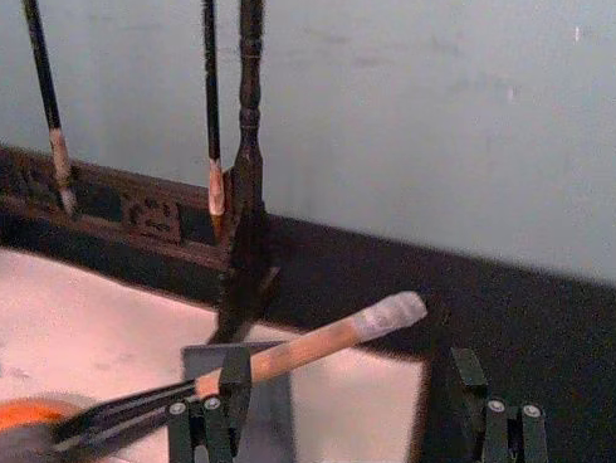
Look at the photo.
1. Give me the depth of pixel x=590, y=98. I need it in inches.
The camera is 14.4 inches from pixel x=590, y=98.
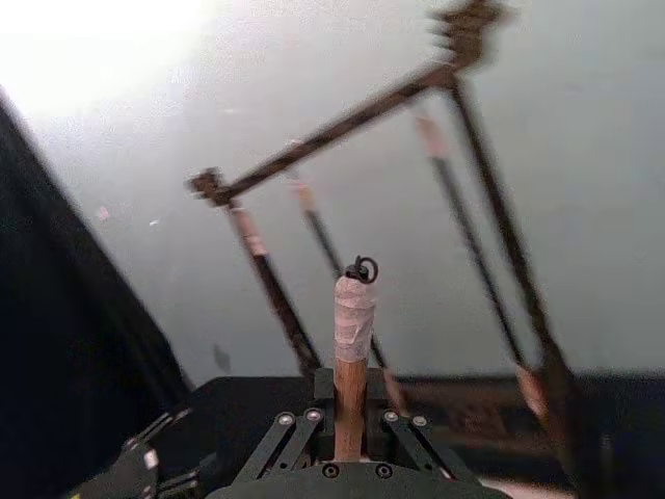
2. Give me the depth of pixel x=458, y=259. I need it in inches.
The camera is 18.4 inches from pixel x=458, y=259.
